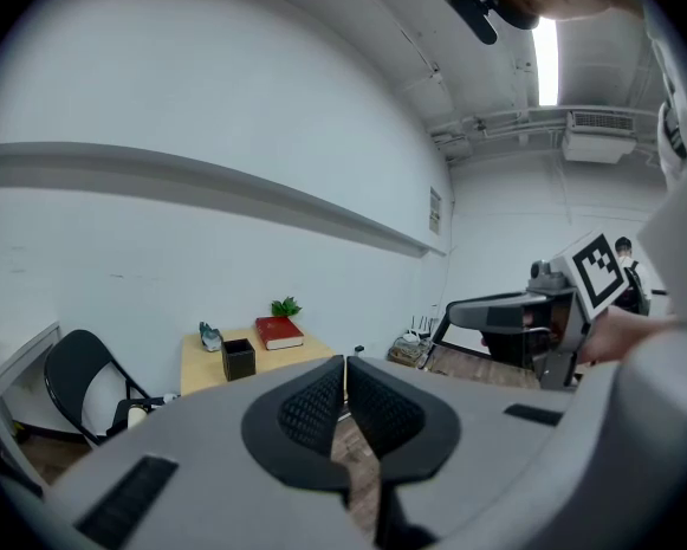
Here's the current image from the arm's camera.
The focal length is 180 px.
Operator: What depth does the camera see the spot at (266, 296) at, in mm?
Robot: The spot at (266, 296) sits about 972 mm away.
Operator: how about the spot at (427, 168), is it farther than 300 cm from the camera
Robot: no
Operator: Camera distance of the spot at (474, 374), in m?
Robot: It's roughly 1.788 m from the lens.
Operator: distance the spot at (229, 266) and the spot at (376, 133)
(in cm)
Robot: approx 148.5 cm
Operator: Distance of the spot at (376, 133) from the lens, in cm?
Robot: The camera is 122.9 cm from the spot at (376, 133).
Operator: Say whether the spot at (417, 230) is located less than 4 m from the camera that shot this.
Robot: yes
